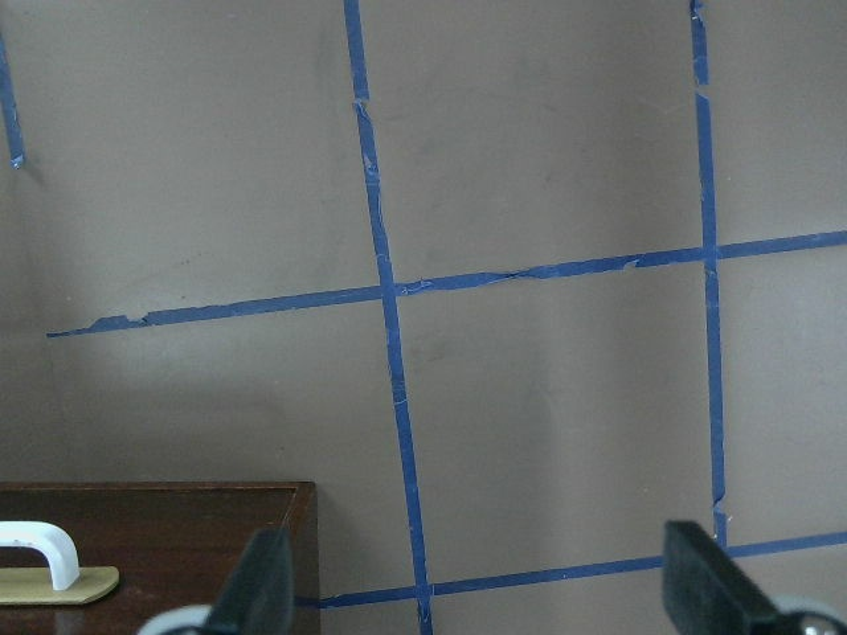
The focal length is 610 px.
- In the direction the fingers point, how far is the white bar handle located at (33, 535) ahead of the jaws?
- 0.137 meters
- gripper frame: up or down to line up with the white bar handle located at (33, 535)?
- down
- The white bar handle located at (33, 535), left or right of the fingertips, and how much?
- 0.207 meters to the left
